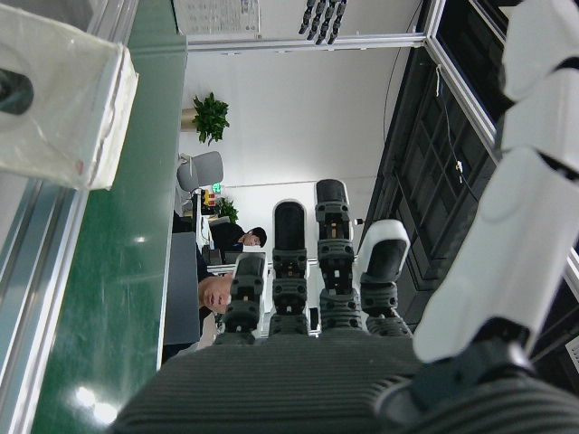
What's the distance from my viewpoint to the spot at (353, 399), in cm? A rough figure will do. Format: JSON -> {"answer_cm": 10}
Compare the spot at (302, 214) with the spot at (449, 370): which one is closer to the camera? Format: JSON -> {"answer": "spot at (449, 370)"}
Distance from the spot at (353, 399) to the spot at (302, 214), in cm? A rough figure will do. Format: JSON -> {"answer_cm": 13}
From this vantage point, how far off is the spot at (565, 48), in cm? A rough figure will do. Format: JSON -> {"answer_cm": 10}
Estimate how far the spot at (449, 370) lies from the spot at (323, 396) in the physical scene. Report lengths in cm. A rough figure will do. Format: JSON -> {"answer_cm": 3}
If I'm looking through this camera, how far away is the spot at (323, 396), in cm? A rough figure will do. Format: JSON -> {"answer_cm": 10}
